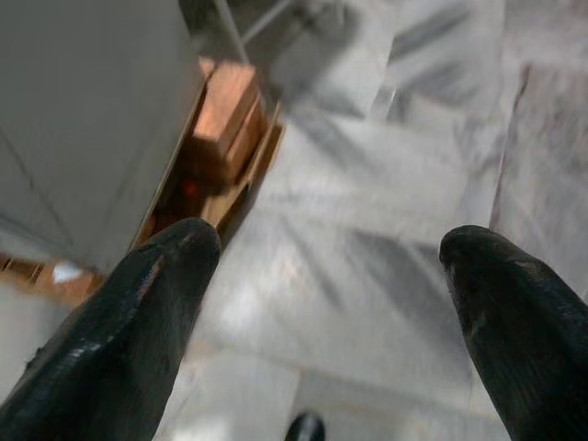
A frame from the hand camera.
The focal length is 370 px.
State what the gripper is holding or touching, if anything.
The gripper is not holding anything; its fingers are open with a gap between them.
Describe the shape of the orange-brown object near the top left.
Rectangular block
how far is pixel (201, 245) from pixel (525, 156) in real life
About 101 centimetres
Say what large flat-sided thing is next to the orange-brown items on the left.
A large grey panel is next to the orange-brown items.
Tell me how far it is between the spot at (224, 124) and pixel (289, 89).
About 35 centimetres
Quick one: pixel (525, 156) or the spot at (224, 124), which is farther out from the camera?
Pixel (525, 156)
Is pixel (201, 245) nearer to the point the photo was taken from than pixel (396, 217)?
Yes
